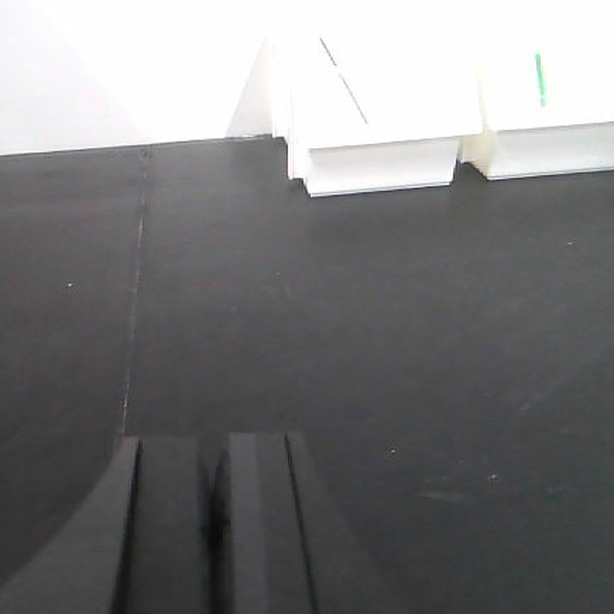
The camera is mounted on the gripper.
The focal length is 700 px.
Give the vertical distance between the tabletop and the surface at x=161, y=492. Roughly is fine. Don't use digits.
sixteen centimetres
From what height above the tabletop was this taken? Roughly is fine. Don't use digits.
twenty-four centimetres
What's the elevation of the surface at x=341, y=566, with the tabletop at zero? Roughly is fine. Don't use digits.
seventeen centimetres
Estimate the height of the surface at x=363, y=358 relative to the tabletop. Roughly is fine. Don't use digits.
zero centimetres
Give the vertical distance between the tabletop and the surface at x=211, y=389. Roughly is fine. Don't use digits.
zero centimetres
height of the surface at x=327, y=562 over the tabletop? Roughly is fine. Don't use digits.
seventeen centimetres
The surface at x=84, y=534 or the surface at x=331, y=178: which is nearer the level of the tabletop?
the surface at x=331, y=178
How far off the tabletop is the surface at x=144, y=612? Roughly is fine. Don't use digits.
seventeen centimetres
